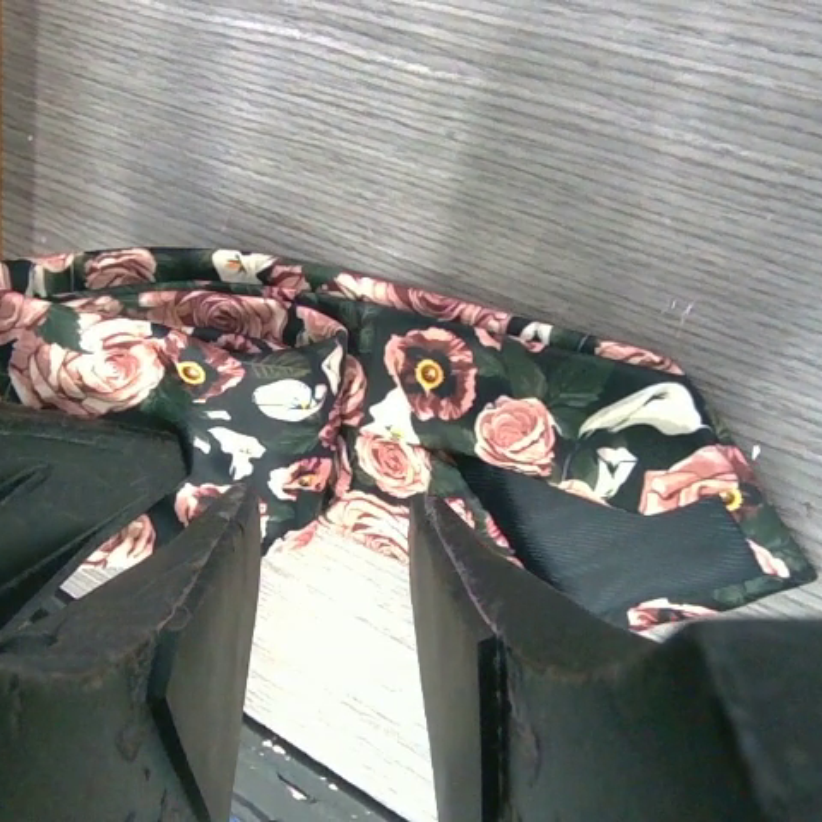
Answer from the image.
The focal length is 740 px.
Along the approach axis only, how far from the fingertips to the fabric near column 358, row 393? (Unit: centimeters)
3.6 cm
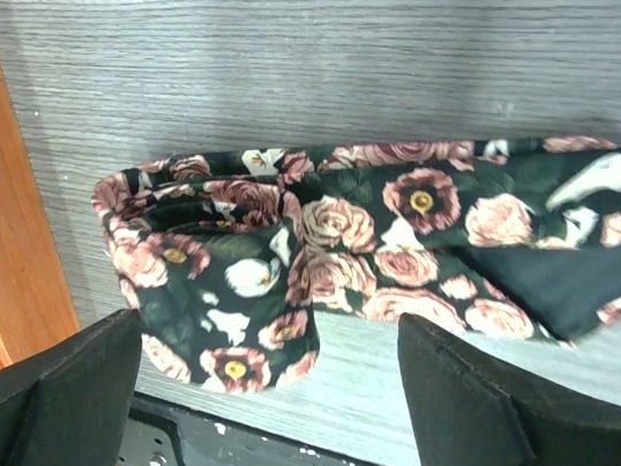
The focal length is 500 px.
Along the approach axis only, how far from the fingertips to the fabric near column 515, row 238? (Unit: centimeters)
2.1 cm
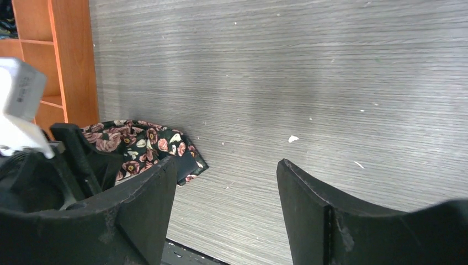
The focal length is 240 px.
Along the approach axis only, how far from the fingertips to the fabric near column 145, row 141? (Unit: centimeters)
11.0 cm
